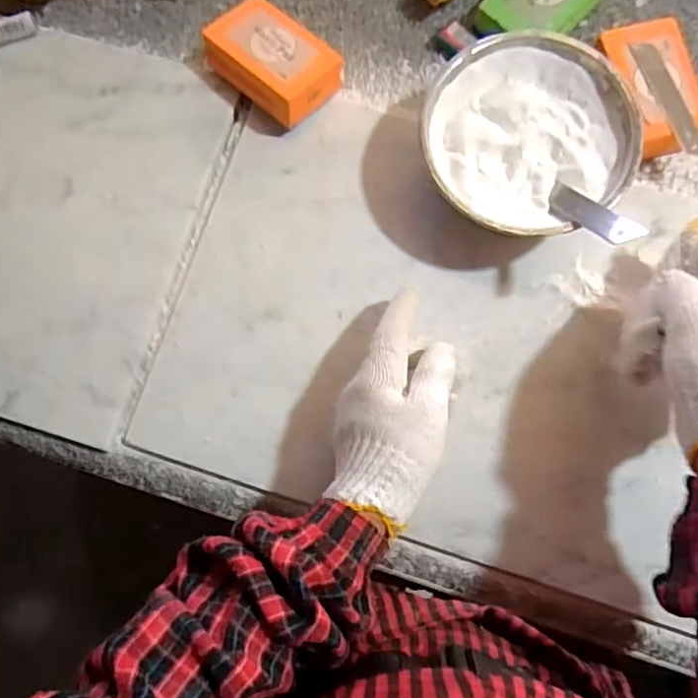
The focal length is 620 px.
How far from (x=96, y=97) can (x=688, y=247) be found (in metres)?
0.45

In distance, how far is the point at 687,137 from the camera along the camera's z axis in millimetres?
469

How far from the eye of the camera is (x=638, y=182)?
0.50 meters

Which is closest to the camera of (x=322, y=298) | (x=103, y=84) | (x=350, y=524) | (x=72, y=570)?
(x=350, y=524)

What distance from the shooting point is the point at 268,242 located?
1.553ft

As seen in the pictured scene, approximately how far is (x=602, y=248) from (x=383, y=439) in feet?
0.80

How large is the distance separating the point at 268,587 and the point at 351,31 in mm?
444

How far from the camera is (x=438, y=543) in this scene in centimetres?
42.5

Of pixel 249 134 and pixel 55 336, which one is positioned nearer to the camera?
pixel 55 336

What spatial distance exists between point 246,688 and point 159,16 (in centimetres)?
51.6

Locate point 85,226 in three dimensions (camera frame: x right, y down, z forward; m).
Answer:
(-0.200, -0.090, 0.476)

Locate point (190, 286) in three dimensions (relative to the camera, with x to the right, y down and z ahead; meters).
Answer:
(-0.119, -0.045, 0.469)

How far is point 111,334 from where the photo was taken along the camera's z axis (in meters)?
0.46

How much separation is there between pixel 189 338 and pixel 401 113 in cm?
24.4

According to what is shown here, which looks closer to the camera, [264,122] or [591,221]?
[591,221]

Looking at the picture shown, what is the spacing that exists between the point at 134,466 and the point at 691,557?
0.36 metres

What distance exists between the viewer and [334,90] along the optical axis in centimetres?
49.5

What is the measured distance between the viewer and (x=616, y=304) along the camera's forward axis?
17.97 inches

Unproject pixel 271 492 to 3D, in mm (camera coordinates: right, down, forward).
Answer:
(-56, 103, 432)

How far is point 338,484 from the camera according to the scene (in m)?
0.36

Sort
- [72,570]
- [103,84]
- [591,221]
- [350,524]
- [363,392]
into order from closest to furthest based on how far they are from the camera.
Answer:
[350,524] → [363,392] → [591,221] → [103,84] → [72,570]

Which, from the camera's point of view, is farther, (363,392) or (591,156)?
(591,156)

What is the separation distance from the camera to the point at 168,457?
1.440 feet
